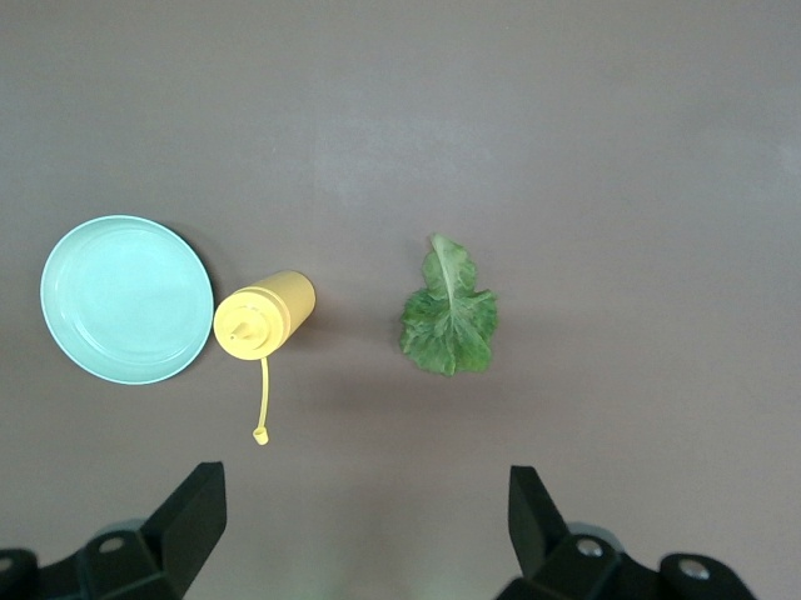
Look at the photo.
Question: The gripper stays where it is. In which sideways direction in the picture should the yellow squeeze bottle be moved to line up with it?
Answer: Right

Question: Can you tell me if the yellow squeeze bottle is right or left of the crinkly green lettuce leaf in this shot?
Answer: Left

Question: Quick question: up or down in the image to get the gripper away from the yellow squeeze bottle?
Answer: Down

